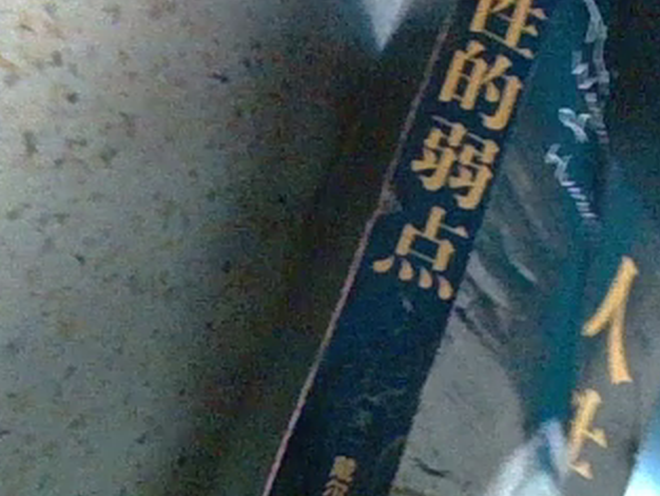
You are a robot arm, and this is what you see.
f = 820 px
range to the point at (x=315, y=205): 18.8 cm.
the point at (x=171, y=134) depth (from camera): 13.4 cm.
distance from the point at (x=230, y=488) to the point at (x=171, y=134): 8.4 cm.
